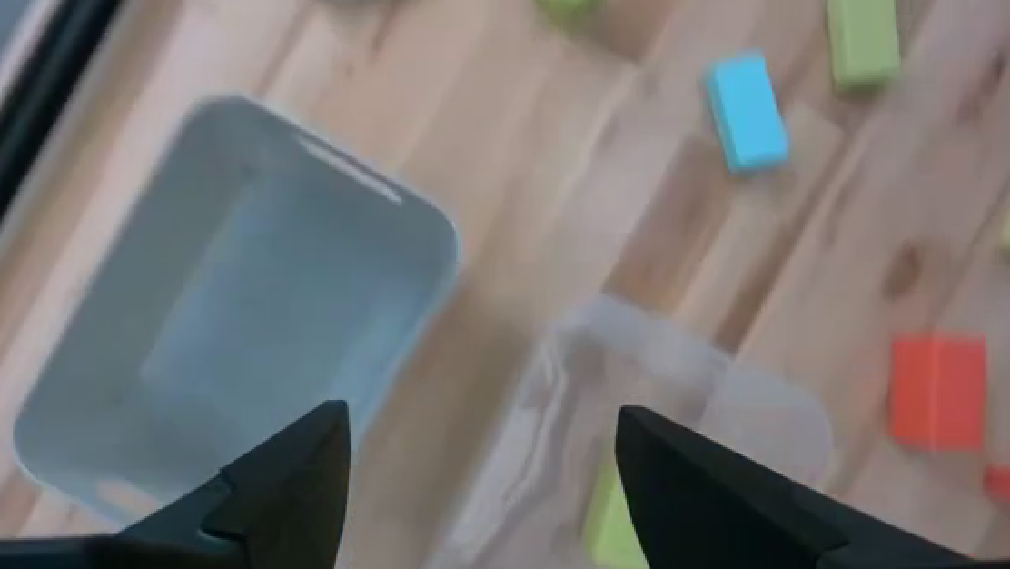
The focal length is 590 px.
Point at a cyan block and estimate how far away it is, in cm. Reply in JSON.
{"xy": [749, 124], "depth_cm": 32.8}
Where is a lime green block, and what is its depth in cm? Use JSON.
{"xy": [863, 28], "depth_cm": 32.9}
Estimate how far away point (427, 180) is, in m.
0.339
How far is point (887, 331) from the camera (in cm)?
34.6
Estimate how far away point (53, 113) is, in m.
0.330
